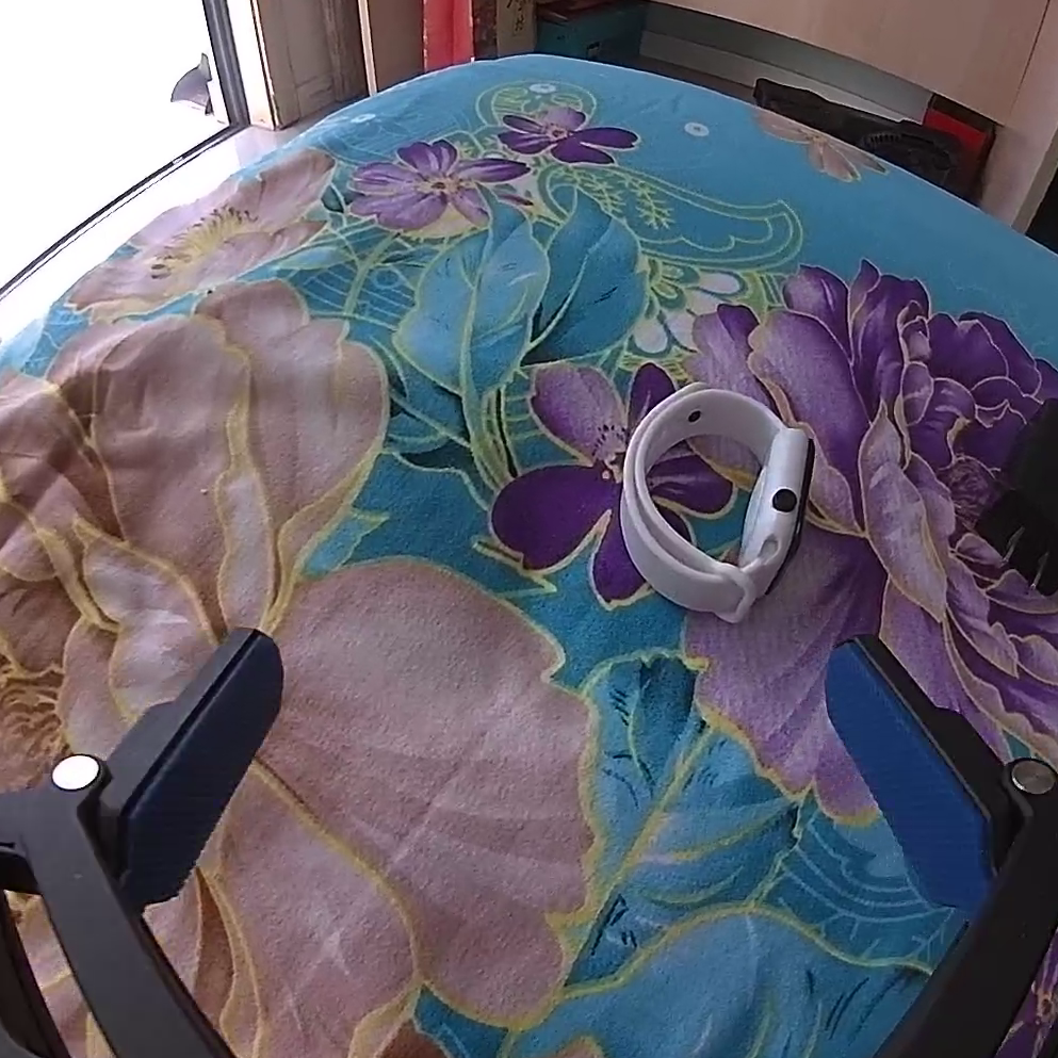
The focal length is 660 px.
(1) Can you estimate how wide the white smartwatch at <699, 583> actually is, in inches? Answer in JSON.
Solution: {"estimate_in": 1.8}
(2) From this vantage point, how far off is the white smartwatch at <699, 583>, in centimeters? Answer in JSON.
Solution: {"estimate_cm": 14.6}
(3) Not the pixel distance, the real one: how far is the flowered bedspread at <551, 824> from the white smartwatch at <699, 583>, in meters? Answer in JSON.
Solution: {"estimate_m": 0.064}
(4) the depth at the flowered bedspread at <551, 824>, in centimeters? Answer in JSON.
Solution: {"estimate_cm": 12.3}
